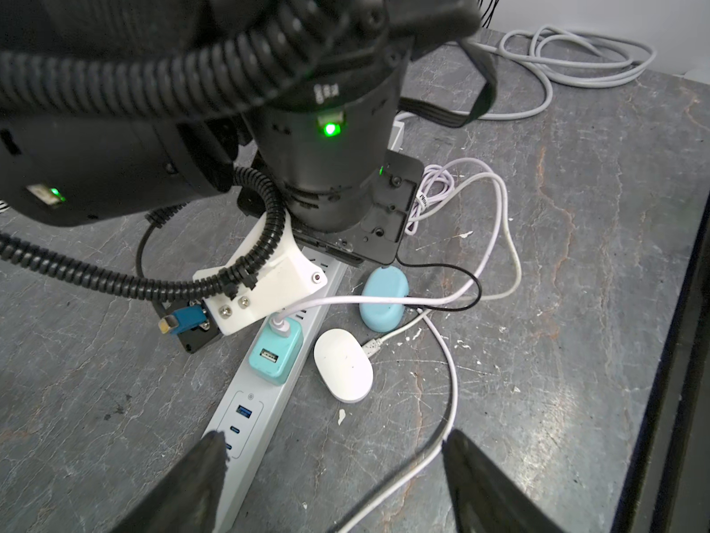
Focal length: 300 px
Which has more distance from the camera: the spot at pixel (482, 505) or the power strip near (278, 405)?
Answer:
power strip near (278, 405)
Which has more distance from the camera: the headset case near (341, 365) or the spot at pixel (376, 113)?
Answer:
headset case near (341, 365)
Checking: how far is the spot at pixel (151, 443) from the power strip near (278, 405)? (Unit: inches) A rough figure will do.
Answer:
5
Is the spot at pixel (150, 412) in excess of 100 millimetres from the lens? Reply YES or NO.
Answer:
YES
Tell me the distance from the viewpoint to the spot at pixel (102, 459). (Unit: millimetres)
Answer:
234
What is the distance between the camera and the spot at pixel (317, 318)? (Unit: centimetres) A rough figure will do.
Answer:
27
